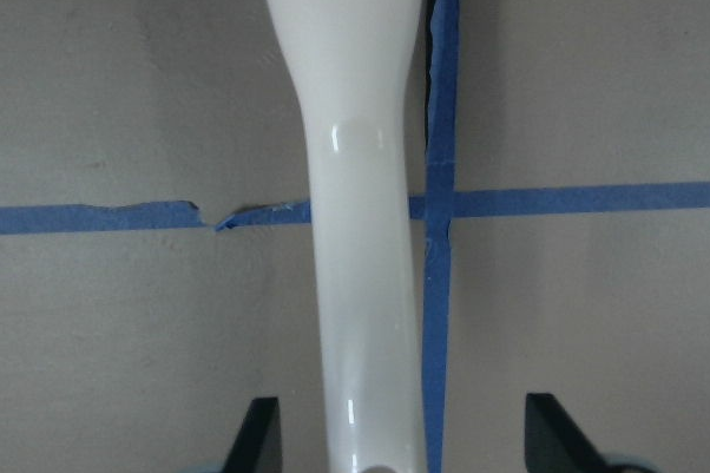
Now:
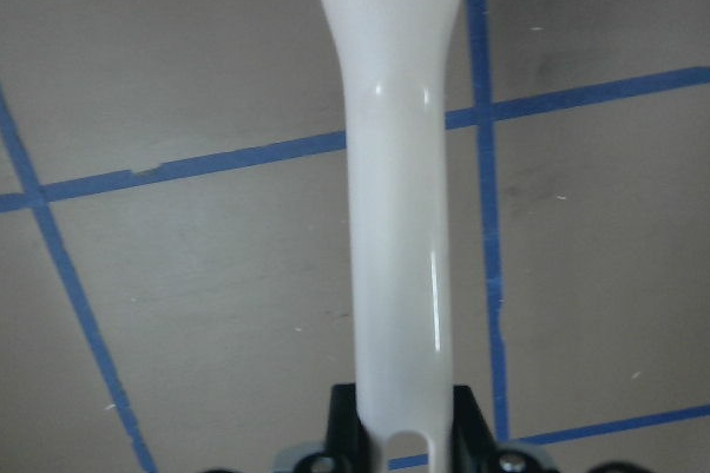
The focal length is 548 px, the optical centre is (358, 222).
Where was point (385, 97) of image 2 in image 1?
moved
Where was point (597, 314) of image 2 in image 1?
out of view
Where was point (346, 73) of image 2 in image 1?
moved
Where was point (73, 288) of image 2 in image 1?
out of view
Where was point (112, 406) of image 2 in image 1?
out of view
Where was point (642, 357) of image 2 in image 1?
out of view
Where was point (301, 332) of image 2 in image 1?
out of view
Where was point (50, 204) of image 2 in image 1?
out of view
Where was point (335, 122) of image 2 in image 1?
out of view
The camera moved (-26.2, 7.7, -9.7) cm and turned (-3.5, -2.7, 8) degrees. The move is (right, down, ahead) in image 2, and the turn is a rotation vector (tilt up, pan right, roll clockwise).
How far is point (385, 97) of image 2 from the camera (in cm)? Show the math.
Same point in image 1: it moved, so can't triangulate
Depth by eye ≈ 11.8 cm
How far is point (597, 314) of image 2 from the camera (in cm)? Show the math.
Same point in image 1: out of view, so can't triangulate
Depth by eye ≈ 34.7 cm
